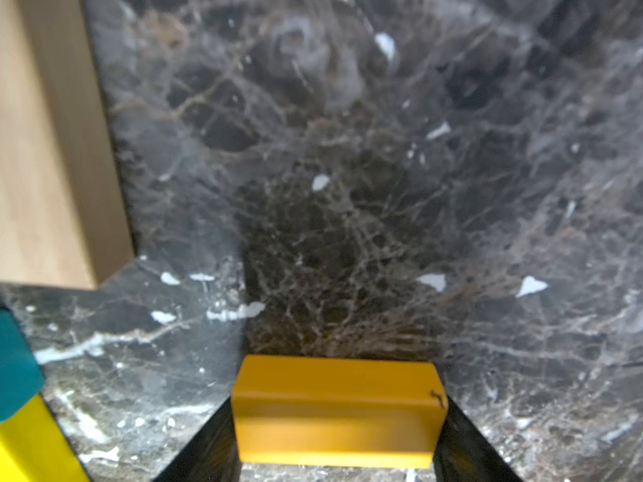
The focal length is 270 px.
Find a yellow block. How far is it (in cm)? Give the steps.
Pixel: (317, 410)
Edge pixels: (232, 408), (444, 416)
Apparent span = √((444 - 232)² + (416 - 408)²) = 212 px
Actual span ≈ 6.0 cm
Depth = focal length × actual span / apparent span = 270 × 6.0 / 212 = 7.6 cm
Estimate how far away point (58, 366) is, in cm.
8.8
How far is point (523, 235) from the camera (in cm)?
7.1
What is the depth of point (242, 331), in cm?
8.3
